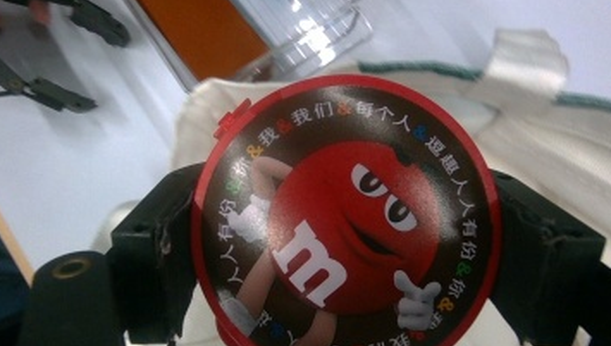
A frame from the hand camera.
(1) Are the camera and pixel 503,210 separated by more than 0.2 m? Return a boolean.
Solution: False
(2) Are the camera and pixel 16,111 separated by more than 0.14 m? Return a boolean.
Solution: True
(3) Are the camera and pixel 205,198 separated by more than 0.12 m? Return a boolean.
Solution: False
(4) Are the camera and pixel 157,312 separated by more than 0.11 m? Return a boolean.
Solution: False
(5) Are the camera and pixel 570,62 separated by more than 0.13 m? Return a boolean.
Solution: True
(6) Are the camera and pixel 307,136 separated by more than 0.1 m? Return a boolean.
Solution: False
